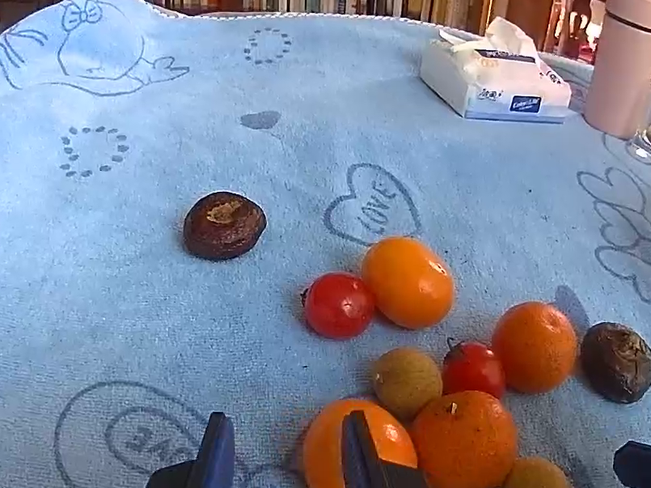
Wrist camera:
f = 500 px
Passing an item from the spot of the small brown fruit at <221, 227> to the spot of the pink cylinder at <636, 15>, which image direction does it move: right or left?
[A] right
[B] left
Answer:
A
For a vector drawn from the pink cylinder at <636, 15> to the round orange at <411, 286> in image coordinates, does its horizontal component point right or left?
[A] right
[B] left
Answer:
B
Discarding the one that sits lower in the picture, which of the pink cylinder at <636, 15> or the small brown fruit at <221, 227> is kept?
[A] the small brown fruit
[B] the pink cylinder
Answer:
B
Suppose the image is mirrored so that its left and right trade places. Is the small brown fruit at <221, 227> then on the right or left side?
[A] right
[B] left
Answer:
A
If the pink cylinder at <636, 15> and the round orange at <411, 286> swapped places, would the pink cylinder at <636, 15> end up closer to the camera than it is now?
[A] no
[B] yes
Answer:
B
